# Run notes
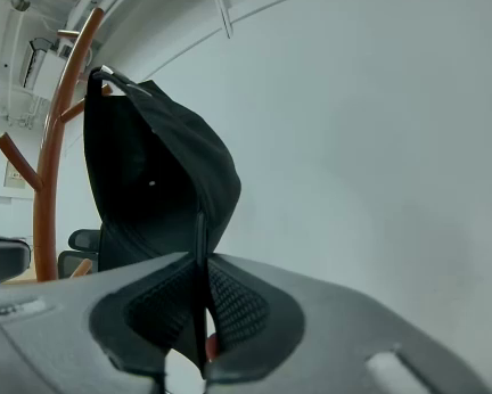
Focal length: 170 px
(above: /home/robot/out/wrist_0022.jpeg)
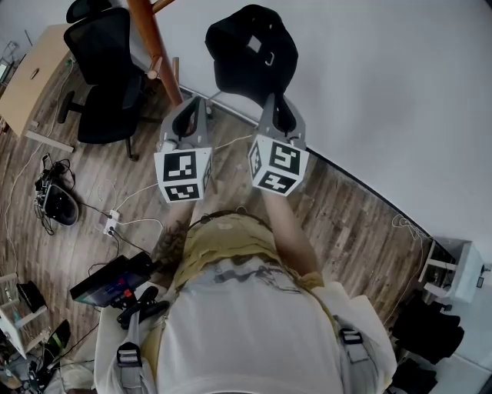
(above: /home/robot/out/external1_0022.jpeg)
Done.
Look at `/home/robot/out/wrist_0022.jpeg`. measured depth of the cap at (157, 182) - 16.3 centimetres.
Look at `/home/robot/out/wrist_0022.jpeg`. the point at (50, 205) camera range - 12.6 centimetres.
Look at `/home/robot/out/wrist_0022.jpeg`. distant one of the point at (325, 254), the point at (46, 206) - The point at (325, 254).
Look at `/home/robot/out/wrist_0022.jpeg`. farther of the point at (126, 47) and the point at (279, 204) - The point at (126, 47).
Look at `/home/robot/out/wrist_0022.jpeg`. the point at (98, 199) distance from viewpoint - 13.3 centimetres.
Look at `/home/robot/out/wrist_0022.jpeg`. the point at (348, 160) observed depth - 48.1 centimetres.
